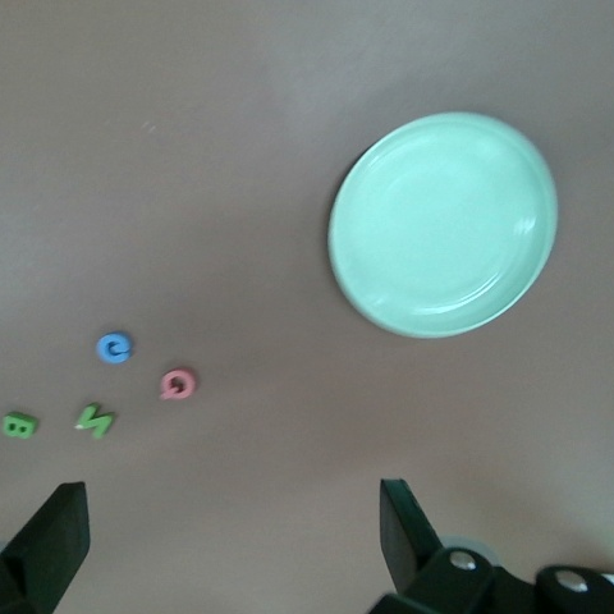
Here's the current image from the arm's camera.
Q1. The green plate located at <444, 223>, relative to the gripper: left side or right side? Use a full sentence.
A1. Horizontally, the green plate located at <444, 223> is offset from the gripper to the right.

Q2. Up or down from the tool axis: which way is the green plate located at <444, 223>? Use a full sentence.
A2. In the gripper's own frame, the vertical direction toward the green plate located at <444, 223> is up.

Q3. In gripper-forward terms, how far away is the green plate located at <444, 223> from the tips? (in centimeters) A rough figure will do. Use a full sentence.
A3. The approach-axis offset between the TCP and the green plate located at <444, 223> is 31 centimeters.

